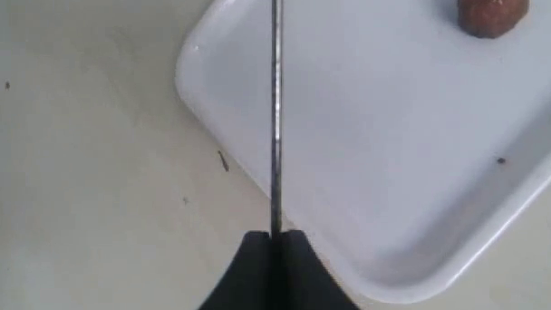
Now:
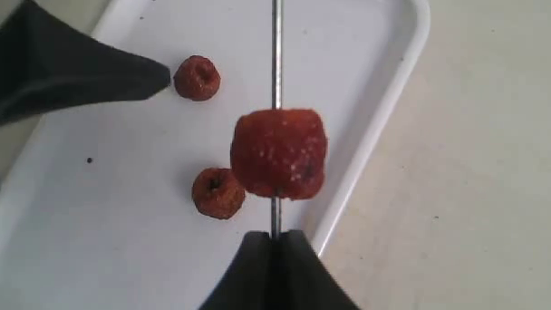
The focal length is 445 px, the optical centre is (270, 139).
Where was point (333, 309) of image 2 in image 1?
on the gripper
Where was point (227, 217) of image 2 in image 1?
[498, 35]
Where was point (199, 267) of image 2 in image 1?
[441, 94]
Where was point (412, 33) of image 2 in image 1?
out of view
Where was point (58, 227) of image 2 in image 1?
[274, 39]
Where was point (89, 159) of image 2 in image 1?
out of view
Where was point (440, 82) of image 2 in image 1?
out of view
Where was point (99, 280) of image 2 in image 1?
[314, 95]
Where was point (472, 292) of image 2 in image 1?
out of view
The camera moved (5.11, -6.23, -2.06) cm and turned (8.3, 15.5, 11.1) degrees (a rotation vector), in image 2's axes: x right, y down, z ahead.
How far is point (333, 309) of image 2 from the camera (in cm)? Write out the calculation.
In image 1: it moves with the camera, so can't triangulate
Estimated depth ≈ 7.9 cm
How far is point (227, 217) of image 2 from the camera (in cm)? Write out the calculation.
In image 1: (498, 35)
Lens distortion: small
Without the rotation = (498, 35) rotated by (-8.3, -15.5, -11.1) degrees = (343, 81)
Shift in y = 81 - 217 = -136 px
Pixels from centre = 81 - 139 = -58 px
Depth = (focal length · move down - pixels from centre · move ahead) / shift = (445 · (-6.23) - (-58) · (-2.06)) / (-136) = (-2772.35 - 119.48) / (-136) = -2891.83 / (-136) = 21.3 cm
